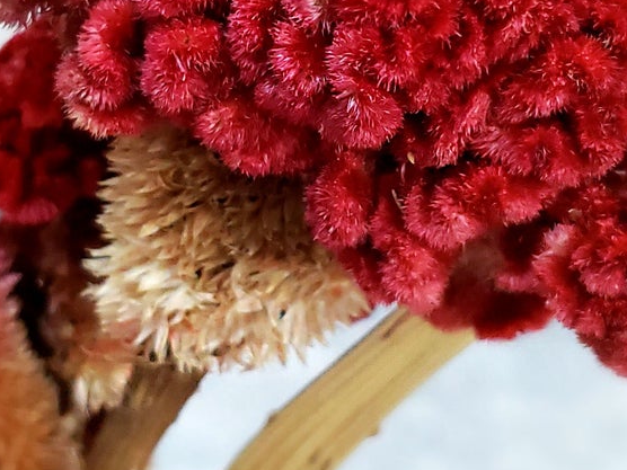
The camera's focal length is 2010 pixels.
I'm wondering whether the tan dried flower spike located at 211,259 is less wide than 9 centimetres. (Y/N)
Y.
